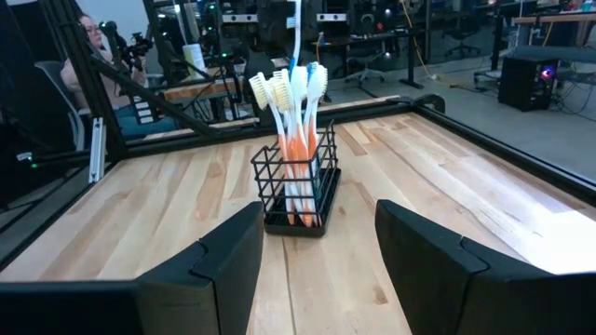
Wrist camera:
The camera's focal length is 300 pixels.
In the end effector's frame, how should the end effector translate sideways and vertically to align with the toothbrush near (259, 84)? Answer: It's 47 mm to the left and 25 mm up in the gripper's frame.
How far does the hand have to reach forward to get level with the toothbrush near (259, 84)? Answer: Close to 209 mm.
